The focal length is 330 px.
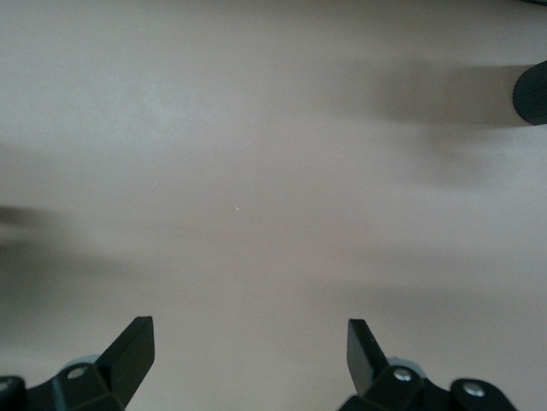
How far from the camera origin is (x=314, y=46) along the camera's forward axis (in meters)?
0.539

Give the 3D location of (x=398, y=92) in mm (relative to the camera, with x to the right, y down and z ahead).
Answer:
(202, -187, 541)

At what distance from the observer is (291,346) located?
603mm

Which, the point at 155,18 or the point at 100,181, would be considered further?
the point at 100,181

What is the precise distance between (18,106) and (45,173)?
0.123 m

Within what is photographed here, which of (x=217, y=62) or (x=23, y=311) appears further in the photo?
(x=23, y=311)

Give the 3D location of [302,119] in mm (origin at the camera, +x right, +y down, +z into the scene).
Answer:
(44, -146, 554)

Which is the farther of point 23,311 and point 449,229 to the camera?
point 23,311

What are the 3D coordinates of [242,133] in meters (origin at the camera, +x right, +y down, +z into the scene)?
(-0.057, -0.125, 0.561)

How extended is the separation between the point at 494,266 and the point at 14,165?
86.5 centimetres

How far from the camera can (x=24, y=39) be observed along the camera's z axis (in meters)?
0.559

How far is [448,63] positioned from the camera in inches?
20.95

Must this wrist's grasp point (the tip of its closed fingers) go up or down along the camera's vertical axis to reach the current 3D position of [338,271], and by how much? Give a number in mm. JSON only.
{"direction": "down", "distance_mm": 53}

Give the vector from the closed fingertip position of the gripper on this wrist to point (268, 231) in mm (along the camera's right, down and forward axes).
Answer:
(-1, -17, 415)

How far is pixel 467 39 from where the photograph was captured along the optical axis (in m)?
0.527

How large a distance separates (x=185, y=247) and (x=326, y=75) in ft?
1.248

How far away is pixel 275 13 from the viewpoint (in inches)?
21.08

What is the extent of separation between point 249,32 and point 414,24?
26.7cm

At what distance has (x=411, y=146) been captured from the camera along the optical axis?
0.551 meters

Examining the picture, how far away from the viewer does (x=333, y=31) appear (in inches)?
21.05

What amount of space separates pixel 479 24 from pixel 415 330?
522mm

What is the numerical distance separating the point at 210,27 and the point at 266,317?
19.94 inches

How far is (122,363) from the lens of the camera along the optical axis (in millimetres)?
119

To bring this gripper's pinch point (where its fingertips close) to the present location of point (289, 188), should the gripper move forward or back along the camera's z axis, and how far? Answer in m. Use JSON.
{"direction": "forward", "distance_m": 0.405}

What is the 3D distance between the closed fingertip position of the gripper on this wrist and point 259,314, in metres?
0.456
